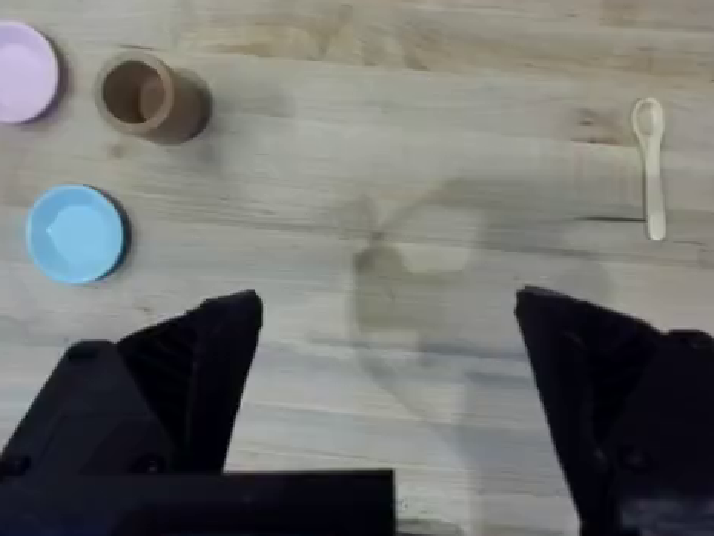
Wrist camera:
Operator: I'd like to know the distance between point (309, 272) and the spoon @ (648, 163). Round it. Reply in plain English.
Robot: The distance separating point (309, 272) and the spoon @ (648, 163) is roughly 28 centimetres.
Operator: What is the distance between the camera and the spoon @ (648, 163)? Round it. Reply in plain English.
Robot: From the lens, the spoon @ (648, 163) is about 43 centimetres away.
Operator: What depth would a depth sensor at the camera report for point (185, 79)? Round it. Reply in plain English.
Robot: The estimated depth of point (185, 79) from the camera is 42 centimetres.
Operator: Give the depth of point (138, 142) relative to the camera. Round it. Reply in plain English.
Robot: Seen from the camera, point (138, 142) lies at a depth of 46 centimetres.
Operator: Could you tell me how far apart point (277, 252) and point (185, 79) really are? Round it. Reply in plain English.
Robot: The segment joining point (277, 252) and point (185, 79) has a length of 15 centimetres.
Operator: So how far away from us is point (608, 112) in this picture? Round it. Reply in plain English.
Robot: The z-distance from the camera to point (608, 112) is 43 centimetres.
